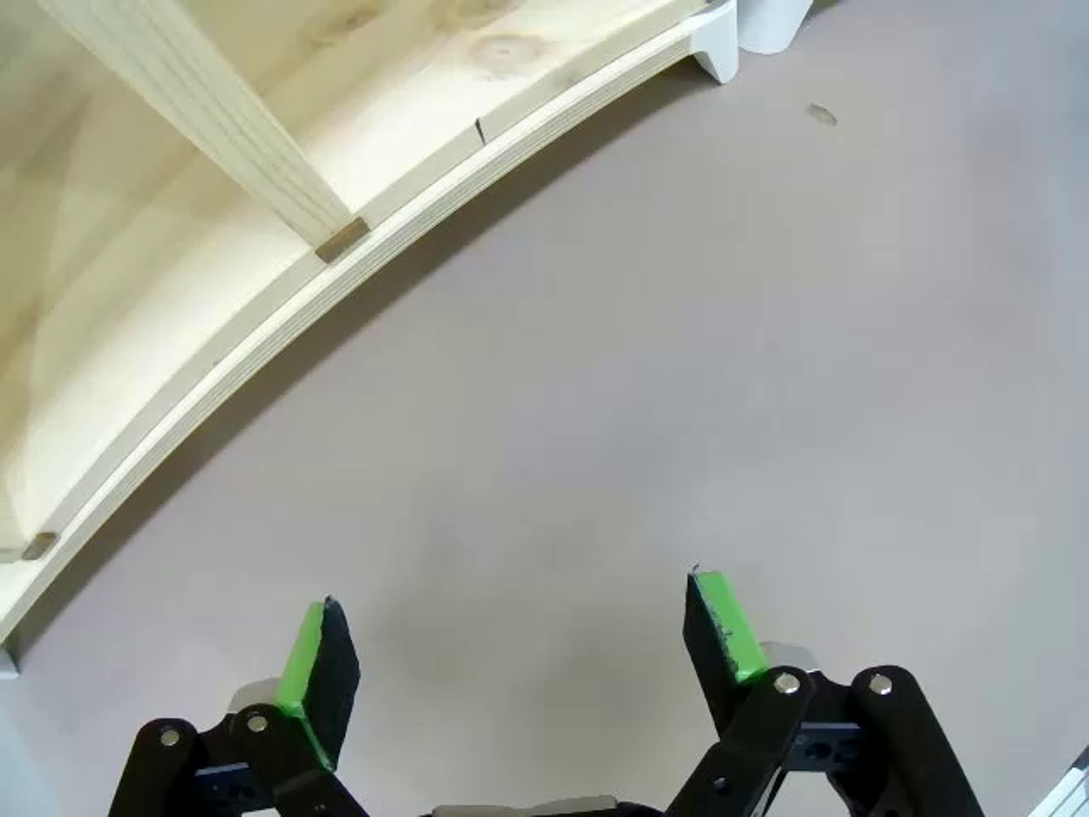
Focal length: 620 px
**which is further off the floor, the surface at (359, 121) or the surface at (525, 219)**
the surface at (359, 121)

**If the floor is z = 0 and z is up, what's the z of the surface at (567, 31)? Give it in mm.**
69 mm

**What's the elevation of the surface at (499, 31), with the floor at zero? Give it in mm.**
69 mm

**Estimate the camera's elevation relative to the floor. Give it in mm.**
244 mm

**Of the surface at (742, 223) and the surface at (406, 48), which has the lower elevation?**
the surface at (742, 223)

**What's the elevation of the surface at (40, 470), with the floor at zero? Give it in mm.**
68 mm

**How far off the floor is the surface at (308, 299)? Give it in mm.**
52 mm

